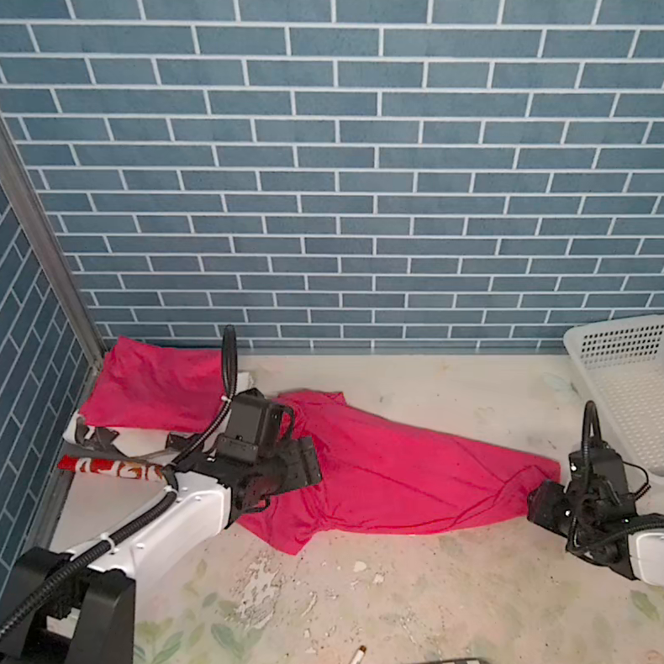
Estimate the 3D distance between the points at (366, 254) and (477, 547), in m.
0.534
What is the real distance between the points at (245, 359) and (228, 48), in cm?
55.7
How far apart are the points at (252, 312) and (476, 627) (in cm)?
70.0
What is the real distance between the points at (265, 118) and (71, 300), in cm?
50.9
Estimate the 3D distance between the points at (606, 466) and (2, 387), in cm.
88.2
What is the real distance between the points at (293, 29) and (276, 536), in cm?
71.9
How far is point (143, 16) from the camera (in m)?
0.809
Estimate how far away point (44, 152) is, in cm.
94.7
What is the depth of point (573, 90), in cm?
87.8
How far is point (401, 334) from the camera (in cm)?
124.8
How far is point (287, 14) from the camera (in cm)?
80.6
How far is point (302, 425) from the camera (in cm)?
107.6
